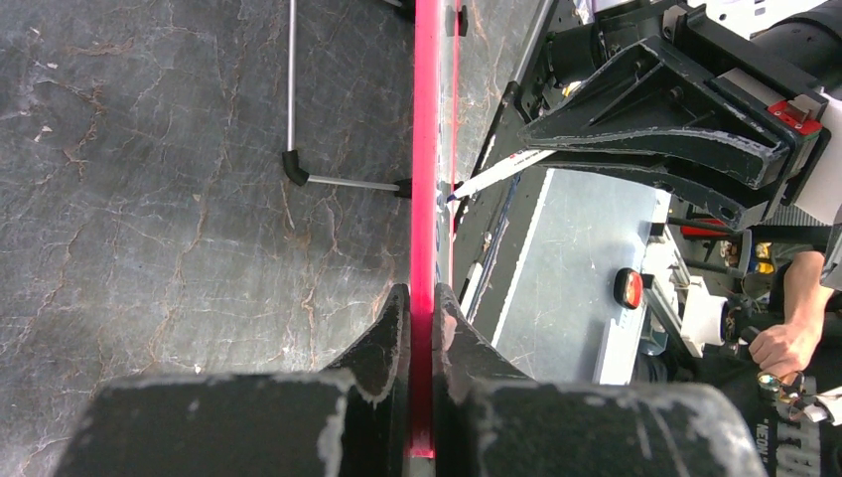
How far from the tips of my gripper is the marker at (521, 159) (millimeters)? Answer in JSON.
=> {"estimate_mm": 132}
